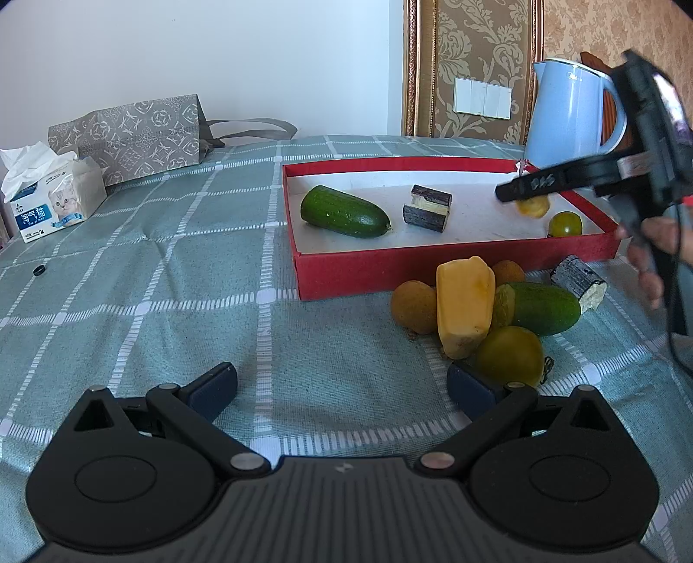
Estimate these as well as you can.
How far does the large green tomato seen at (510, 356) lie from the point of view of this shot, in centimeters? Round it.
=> 13 cm.
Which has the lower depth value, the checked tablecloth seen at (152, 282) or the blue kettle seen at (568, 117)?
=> The checked tablecloth.
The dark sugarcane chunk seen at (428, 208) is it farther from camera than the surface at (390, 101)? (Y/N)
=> N.
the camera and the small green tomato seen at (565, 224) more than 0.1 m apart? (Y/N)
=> Y.
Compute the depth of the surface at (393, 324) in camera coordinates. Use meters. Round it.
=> 0.19 m.
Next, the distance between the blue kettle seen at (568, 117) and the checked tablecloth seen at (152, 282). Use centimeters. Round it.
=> 66 cm.
